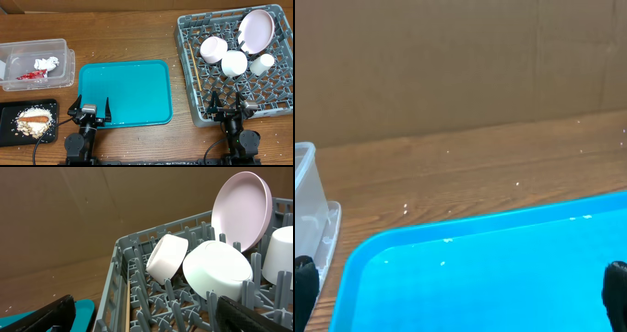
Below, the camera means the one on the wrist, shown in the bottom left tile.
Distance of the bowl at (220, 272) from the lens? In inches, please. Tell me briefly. Measured from the camera, the bowl at (220, 272) is 9.2 inches away.
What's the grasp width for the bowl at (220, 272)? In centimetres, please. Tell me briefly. The estimated width of the bowl at (220, 272) is 9.9 centimetres.
